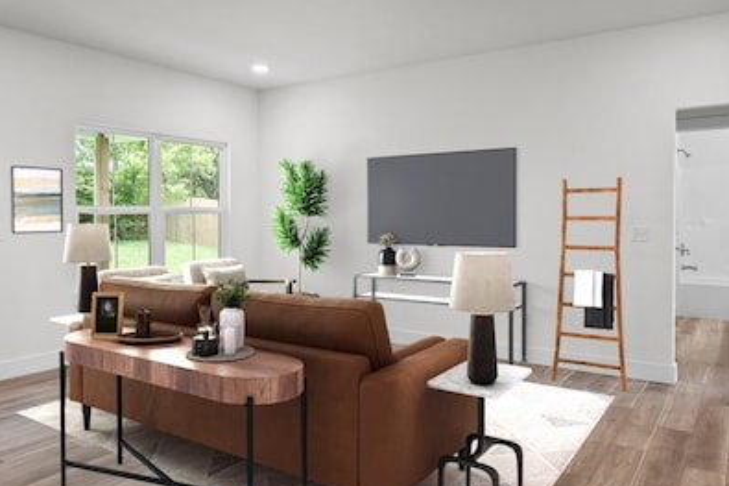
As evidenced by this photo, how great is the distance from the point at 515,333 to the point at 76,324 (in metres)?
3.60

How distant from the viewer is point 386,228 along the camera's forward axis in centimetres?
608

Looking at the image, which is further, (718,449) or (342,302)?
(718,449)

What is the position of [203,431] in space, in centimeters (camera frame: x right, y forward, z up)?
(-76, 287, -89)

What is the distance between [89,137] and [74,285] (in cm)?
132

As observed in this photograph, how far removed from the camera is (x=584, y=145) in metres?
5.02

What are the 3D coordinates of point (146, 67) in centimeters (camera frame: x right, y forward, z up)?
(-209, 567, 168)

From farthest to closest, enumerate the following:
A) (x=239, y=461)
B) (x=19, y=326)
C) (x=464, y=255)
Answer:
(x=19, y=326) > (x=239, y=461) > (x=464, y=255)

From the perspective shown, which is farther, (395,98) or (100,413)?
(395,98)

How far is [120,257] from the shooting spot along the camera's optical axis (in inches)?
219

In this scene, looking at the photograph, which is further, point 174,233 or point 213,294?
point 174,233

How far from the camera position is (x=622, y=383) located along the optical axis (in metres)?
4.57

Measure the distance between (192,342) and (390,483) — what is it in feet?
3.22

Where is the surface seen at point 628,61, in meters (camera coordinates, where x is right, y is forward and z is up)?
(2.09, 4.78, 1.44)

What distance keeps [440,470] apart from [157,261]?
426 centimetres

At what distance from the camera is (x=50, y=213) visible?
4888 mm

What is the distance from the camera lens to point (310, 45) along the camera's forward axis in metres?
5.15

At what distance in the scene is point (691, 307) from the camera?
7.63 metres

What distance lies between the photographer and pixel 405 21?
4.55 m

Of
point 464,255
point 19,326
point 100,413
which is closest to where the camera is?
point 464,255

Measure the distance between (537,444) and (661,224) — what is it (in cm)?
226

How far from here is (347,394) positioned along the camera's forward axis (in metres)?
2.36

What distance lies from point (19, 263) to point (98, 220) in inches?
32.8
